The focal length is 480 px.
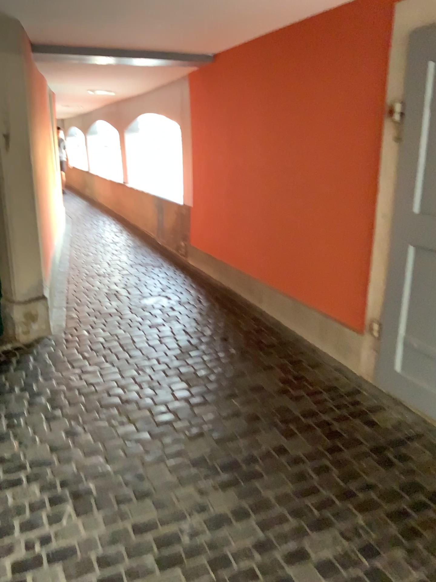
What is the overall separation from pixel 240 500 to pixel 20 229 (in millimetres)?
2283

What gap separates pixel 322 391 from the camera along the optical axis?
110 inches

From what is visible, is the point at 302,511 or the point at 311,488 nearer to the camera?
the point at 302,511

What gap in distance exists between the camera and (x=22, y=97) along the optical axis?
3.17 meters

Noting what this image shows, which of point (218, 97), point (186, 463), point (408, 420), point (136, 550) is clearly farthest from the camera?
point (218, 97)

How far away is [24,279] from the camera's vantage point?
3.33m

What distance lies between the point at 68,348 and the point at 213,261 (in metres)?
1.96

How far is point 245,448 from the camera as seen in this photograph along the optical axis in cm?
230

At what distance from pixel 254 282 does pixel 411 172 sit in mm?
1951

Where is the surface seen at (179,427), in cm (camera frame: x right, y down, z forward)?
(-20, 70, 245)

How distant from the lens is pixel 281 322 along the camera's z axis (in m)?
3.73

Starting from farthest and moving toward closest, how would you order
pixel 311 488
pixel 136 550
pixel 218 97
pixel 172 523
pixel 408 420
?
pixel 218 97 → pixel 408 420 → pixel 311 488 → pixel 172 523 → pixel 136 550

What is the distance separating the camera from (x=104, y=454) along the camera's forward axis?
2236 millimetres

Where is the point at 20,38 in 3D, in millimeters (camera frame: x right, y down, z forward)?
(-1329, -1676, 3232)

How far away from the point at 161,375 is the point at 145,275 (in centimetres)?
218

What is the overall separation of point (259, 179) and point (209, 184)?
1011mm

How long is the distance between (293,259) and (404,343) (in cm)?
118

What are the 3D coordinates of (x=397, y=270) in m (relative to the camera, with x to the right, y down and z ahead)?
(0.94, -0.10, 2.55)

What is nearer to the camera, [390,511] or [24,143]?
[390,511]

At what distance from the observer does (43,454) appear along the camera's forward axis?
223 centimetres

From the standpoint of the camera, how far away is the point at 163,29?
3.21 metres

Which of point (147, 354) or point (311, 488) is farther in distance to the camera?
point (147, 354)

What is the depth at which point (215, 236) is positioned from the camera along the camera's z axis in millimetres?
4805
